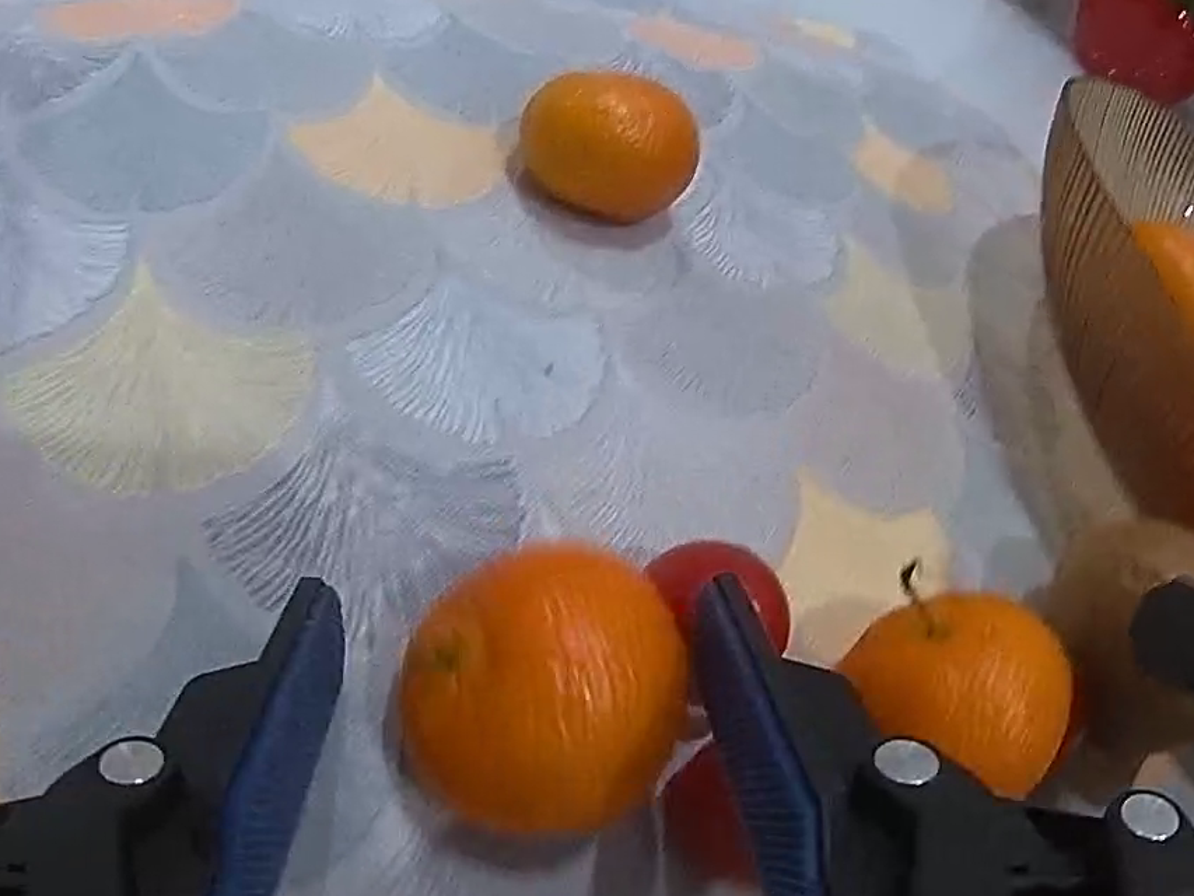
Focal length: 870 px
Prompt: Nudge the large orange located at (546, 678) a little leftward in the picture: are the kiwi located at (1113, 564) and the large orange located at (546, 678) then closer together or further apart?
Response: further apart

Prompt: Suppose someone insists the large orange located at (546, 678) is not farther from the camera than the kiwi. Are they wrong or right?
Response: right

Prompt: If this photo were flipped horizontally, which side of the kiwi would the large orange located at (546, 678) appear on, right or left?
Response: right

